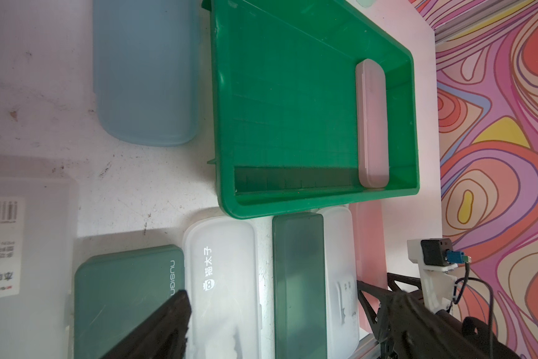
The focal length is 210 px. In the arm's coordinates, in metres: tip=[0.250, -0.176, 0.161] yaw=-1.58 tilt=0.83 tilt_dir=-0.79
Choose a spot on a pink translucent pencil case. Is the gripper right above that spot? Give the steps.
Pink translucent pencil case: pixel (371, 85)
Where the gripper would land: (205, 251)
Error right in the image ≈ 0.273 m
Error up in the image ≈ 0.239 m
Image right, in the arm's axes = (cos(yaw), sin(yaw)) = (cos(-1.58), sin(-1.58)) = (-0.009, -1.000)
Image up, in the arm's axes = (-sin(yaw), cos(yaw)) = (1.000, -0.009)
Move = error right * image right + error up * image up = 0.273 * (-0.009, -1.000) + 0.239 * (1.000, -0.009) = (0.237, -0.275) m
New position = tip + move = (0.250, -0.176) + (0.237, -0.275) = (0.487, -0.451) m
Distance to move = sqrt(0.237^2 + (-0.275)^2) = 0.363 m
Lined up (within 0.02 m)? 0.363 >= 0.02, so no
